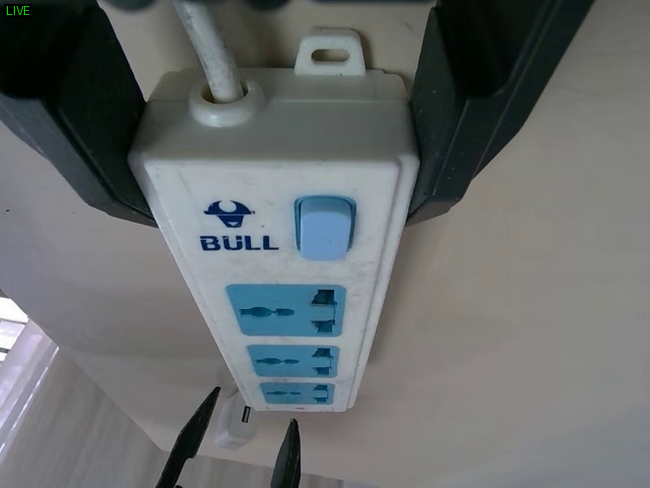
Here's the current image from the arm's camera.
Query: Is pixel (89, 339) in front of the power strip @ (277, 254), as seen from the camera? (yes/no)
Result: No.
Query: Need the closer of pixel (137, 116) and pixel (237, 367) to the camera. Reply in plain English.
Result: Of pixel (237, 367) and pixel (137, 116), the one nearer the lens is pixel (137, 116).
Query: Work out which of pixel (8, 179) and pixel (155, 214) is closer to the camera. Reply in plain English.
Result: From the camera's viewpoint, the closer of pixel (8, 179) and pixel (155, 214) is pixel (155, 214).
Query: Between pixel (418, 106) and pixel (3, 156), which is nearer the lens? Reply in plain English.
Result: Of the two, pixel (3, 156) and pixel (418, 106), the one nearest the camera is pixel (418, 106).
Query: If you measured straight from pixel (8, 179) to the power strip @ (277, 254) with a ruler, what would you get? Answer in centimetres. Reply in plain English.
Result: Straight-line distance, pixel (8, 179) to the power strip @ (277, 254): 11.0 cm.
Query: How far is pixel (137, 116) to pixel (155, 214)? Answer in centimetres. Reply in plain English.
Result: Pixel (137, 116) and pixel (155, 214) sit about 2.0 cm from each other.
